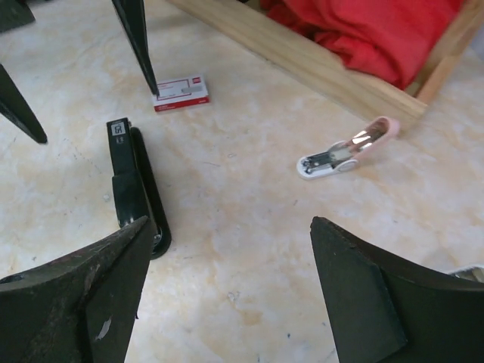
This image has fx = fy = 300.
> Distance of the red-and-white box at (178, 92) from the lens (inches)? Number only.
14.4
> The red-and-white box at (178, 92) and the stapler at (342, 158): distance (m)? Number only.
0.211
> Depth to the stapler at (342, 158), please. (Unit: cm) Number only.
32.6
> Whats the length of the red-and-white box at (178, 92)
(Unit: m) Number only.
0.066
